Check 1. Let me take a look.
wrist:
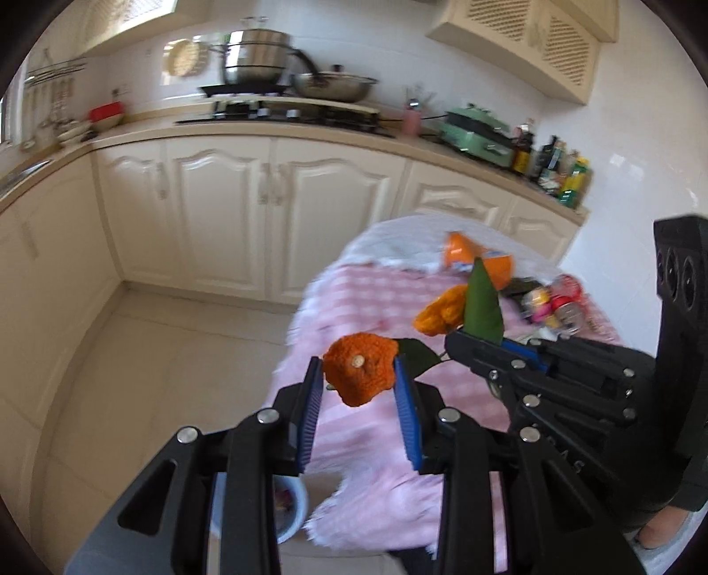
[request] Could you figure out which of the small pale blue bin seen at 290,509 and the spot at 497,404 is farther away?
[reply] the small pale blue bin seen at 290,509
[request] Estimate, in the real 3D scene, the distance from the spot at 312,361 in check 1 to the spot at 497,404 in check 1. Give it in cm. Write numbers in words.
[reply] nineteen centimetres
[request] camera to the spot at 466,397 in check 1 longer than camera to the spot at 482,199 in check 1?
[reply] no
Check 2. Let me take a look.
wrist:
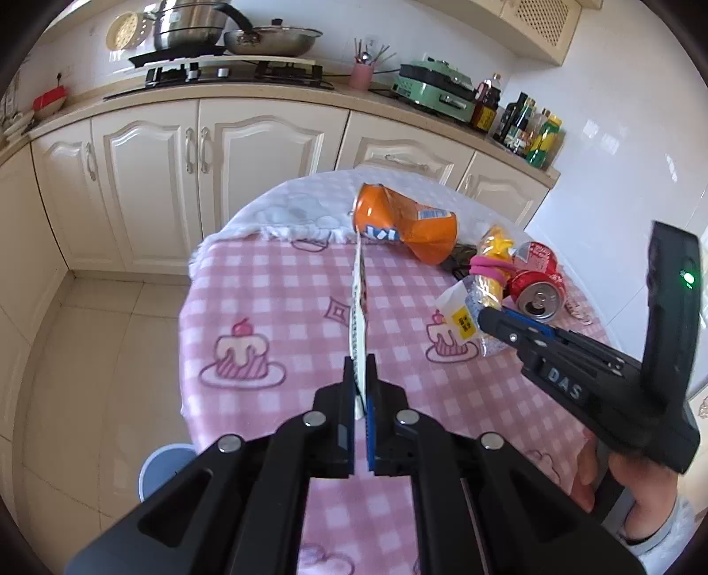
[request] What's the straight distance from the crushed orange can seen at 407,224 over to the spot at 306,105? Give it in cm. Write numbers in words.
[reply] fifty-six centimetres
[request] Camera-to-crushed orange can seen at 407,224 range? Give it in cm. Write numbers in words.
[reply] twenty-four centimetres
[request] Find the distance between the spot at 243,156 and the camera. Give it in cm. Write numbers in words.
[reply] sixty-four centimetres
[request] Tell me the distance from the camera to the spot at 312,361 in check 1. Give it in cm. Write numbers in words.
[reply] twelve centimetres
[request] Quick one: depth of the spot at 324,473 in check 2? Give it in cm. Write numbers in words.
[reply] seven centimetres
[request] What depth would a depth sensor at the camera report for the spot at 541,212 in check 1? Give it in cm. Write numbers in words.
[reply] eighty-four centimetres
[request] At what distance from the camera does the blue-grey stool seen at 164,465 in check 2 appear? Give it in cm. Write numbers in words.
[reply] forty-two centimetres
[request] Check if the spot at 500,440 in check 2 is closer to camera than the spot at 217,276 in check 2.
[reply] yes
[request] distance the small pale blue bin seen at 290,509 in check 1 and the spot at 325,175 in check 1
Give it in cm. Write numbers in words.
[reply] ninety-seven centimetres
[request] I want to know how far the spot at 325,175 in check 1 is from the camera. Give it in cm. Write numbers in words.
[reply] seventy-seven centimetres
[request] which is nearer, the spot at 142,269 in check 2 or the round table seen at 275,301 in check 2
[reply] the round table seen at 275,301 in check 2
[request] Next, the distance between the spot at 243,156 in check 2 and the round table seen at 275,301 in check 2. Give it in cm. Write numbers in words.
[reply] sixty-five centimetres
